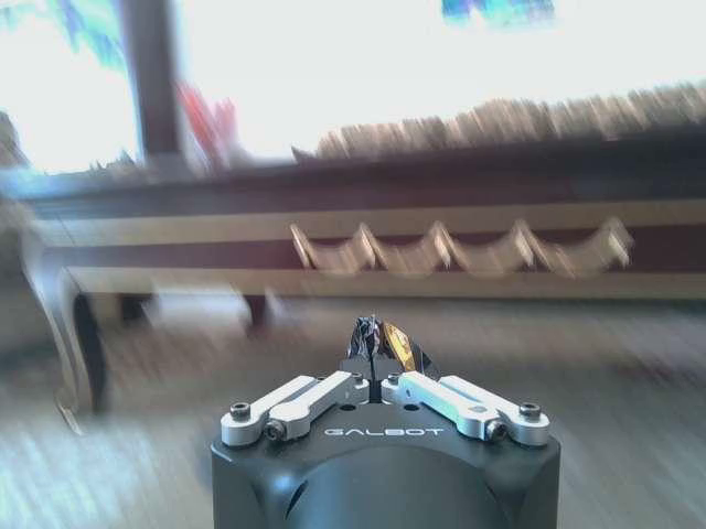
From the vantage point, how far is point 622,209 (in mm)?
528

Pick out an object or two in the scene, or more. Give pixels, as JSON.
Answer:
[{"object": "dark wrapper", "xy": [386, 342]}]

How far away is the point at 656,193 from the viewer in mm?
514

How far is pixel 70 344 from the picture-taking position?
91.2cm
